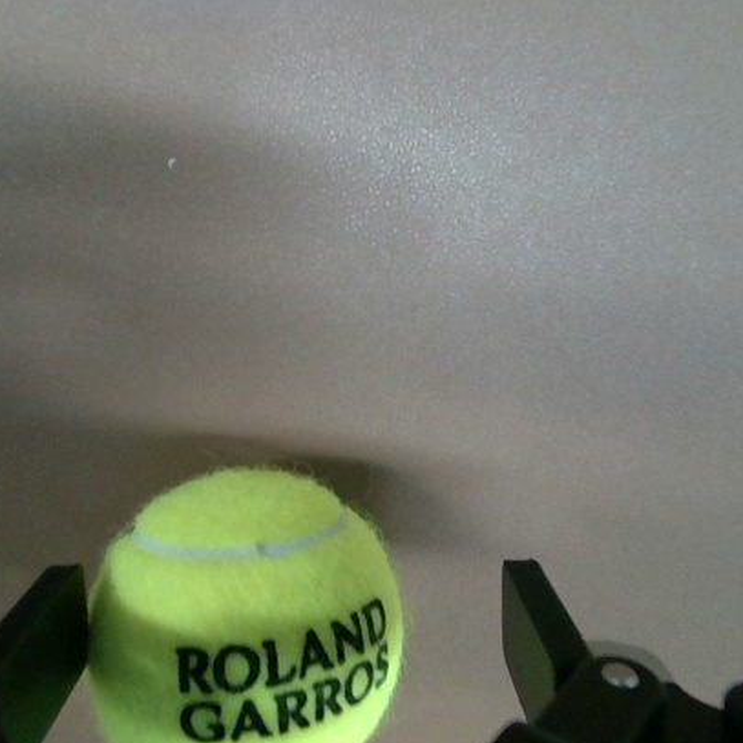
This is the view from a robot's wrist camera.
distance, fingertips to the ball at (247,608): 43 millimetres
